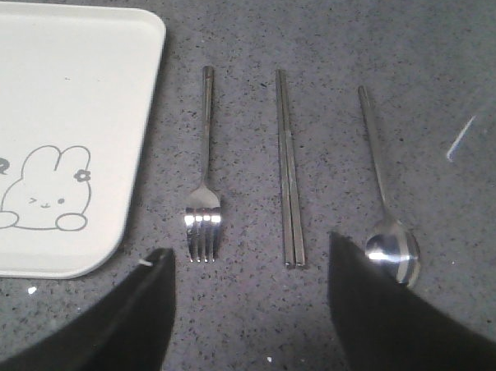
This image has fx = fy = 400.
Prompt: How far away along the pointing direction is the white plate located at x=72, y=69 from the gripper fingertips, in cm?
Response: 26.7 centimetres

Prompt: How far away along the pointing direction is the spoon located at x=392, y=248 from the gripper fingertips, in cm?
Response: 14.2 centimetres

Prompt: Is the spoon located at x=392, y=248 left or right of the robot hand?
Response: Right

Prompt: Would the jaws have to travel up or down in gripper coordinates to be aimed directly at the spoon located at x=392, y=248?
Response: Down

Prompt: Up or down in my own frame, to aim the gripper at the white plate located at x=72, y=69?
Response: Up

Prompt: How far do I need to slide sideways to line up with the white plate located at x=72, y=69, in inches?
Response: Left 6.2 inches

